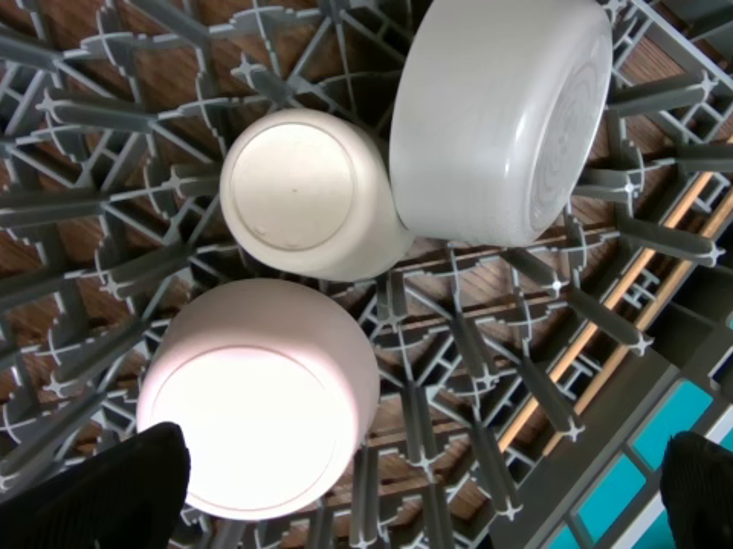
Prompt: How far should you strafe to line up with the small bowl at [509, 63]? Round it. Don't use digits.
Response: three centimetres right

